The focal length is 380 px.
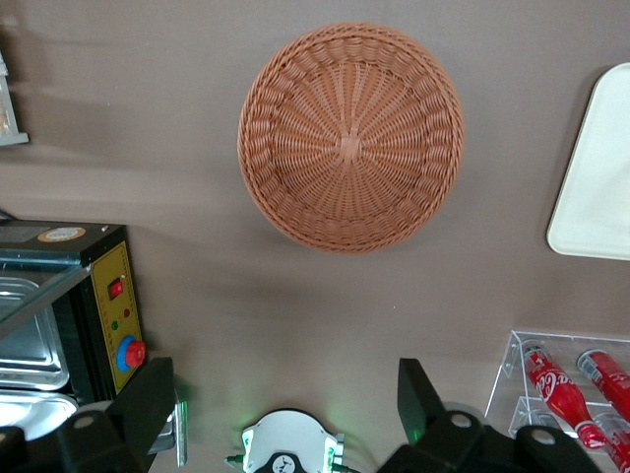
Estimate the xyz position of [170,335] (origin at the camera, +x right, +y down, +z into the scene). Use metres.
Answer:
(-0.268, 0.171, 0.694)

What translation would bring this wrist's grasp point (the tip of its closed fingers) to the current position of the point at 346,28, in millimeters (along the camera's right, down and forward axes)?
(45, -302, 281)

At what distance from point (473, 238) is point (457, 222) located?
0.130 ft

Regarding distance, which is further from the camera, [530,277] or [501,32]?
[530,277]

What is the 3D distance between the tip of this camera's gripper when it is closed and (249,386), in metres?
0.62

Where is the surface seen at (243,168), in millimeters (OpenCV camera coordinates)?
(-99, -99, 512)

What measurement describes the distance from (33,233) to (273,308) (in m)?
0.38

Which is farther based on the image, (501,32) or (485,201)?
(485,201)

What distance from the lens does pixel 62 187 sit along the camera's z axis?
601 millimetres

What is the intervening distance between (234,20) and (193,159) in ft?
0.65

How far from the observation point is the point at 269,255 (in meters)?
0.62

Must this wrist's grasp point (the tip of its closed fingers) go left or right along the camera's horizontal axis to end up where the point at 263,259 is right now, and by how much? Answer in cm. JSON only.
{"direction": "left", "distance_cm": 7.7}

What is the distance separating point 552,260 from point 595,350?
19.0 cm

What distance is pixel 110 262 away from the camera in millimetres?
574

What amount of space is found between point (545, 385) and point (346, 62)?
546mm

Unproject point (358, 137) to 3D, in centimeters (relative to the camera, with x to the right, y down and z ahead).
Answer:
(5.8, -14.6, 53.6)

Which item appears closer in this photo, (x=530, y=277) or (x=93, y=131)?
(x=93, y=131)

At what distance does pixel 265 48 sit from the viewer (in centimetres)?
51.0

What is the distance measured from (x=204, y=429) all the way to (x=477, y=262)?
2.046ft

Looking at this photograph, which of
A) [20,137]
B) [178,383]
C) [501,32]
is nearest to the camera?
[501,32]

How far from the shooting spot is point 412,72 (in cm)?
47.8

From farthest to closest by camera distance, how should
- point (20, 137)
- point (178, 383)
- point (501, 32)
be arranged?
point (178, 383) > point (20, 137) > point (501, 32)

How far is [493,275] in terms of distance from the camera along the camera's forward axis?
61.2 centimetres

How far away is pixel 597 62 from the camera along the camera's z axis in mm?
492

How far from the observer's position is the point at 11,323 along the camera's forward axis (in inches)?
15.39

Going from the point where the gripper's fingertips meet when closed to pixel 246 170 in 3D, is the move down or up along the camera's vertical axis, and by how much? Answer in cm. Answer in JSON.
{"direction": "up", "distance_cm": 14.8}

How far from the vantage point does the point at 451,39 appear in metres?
0.49
